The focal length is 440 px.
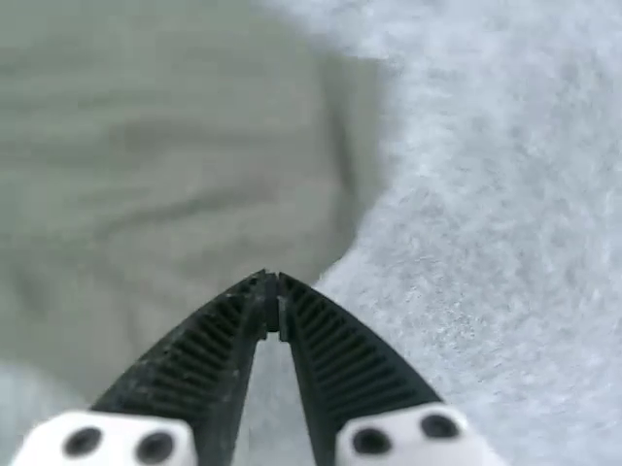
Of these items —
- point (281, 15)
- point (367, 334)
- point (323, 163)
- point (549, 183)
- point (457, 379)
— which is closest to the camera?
point (367, 334)

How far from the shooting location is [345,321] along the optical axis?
0.365 feet

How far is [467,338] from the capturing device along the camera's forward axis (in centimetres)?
25.3

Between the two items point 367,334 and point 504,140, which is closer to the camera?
point 367,334

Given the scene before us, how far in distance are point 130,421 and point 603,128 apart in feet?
0.81

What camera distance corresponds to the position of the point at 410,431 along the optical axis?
0.07 metres

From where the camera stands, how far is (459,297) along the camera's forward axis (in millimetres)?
242

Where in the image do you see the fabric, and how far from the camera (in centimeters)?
(147, 175), 18.4 centimeters

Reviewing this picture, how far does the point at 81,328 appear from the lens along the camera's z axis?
0.668 ft

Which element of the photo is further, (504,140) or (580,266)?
(580,266)

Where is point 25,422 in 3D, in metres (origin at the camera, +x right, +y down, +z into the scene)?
(-0.138, 0.096, 0.216)

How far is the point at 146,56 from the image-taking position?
0.17 meters

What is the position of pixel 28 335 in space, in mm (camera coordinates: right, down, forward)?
(-125, 49, 200)

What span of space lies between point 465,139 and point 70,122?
17.1 centimetres

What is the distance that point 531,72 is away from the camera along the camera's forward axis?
204 millimetres

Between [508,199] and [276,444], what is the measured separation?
7.32 inches

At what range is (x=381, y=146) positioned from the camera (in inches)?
7.93

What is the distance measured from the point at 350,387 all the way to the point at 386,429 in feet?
0.05
